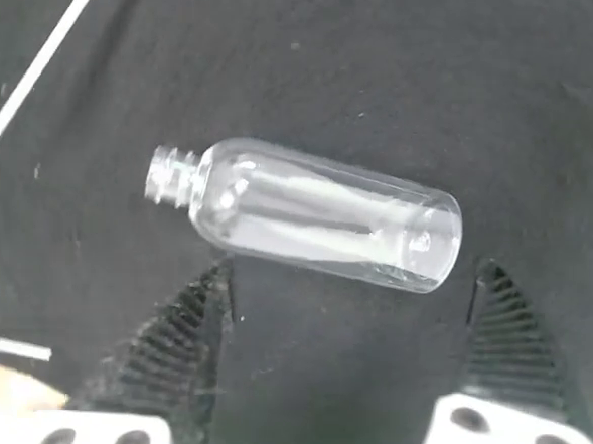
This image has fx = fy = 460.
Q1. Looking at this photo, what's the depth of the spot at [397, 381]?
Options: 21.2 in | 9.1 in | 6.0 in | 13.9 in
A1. 9.1 in

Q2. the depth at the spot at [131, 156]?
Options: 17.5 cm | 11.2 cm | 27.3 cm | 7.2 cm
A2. 17.5 cm

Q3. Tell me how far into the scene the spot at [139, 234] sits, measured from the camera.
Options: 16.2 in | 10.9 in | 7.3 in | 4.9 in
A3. 7.3 in

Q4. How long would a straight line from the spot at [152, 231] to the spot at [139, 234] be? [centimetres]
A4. 0.5 cm

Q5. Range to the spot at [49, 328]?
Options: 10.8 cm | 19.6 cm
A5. 19.6 cm

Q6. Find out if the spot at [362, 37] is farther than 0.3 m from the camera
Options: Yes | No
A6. No

